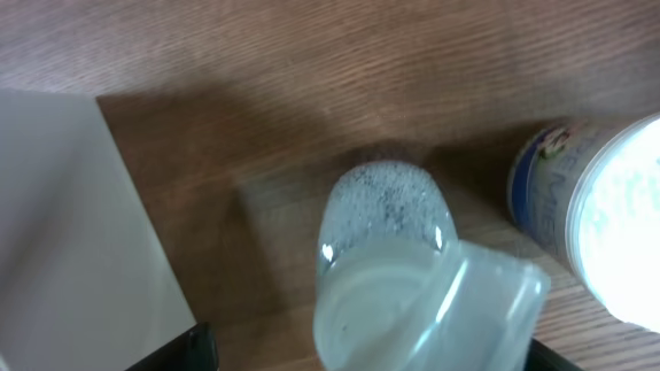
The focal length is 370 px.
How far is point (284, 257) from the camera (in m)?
0.224
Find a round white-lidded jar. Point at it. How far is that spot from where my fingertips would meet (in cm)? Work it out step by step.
Where the fingertips would meet: pixel (363, 342), depth ~ 9.5 cm
Round white-lidded jar: pixel (621, 185), depth ~ 12.6 cm
Forward = object depth - fingertip depth = 12.6 - 9.5 = 3.1 cm
Right of the fingertips ~ 8.8 cm
Down from the fingertips ~ -4.2 cm
Straight-line distance = sqrt(forward**2 + right**2 + down**2) = sqrt(3.1**2 + 8.8**2 + (-4.2)**2) = 10.2 cm
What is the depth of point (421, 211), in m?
0.110
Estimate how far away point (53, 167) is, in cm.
17.0
